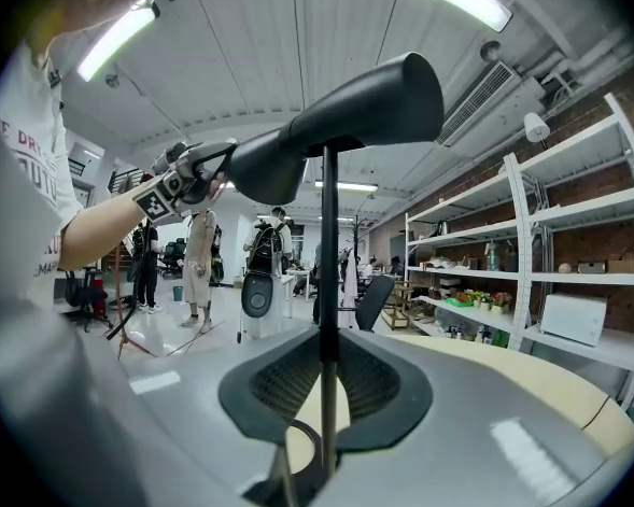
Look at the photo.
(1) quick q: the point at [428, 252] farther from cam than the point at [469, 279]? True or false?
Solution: True
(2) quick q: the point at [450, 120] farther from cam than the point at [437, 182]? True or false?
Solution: False
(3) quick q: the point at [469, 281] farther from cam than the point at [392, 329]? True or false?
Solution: False
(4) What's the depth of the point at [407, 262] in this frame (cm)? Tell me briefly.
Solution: About 258 cm from the camera.
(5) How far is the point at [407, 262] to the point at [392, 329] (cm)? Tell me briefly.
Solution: Somewhere around 117 cm.
